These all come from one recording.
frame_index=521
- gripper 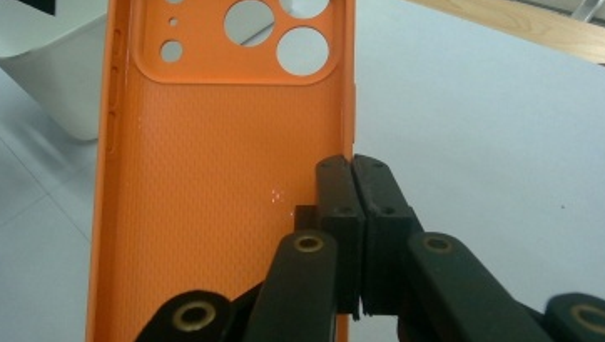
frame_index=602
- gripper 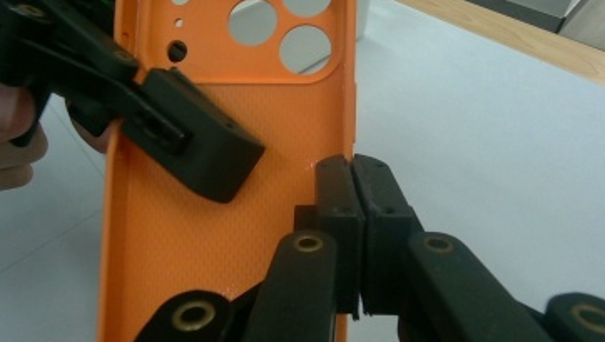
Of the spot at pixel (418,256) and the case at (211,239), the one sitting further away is the case at (211,239).
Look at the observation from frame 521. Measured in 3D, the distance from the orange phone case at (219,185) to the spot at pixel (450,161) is 0.21 m.
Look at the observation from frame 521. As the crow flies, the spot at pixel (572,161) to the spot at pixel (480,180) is 0.07 m.
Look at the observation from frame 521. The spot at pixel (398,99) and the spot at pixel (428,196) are 0.10 m apart.
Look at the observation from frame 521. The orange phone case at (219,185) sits 0.11 m from the camera.
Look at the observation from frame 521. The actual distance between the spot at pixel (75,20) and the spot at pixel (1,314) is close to 0.25 m.
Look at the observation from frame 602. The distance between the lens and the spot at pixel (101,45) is 0.11 m.
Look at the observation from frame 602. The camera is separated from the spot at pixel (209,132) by 0.10 m.
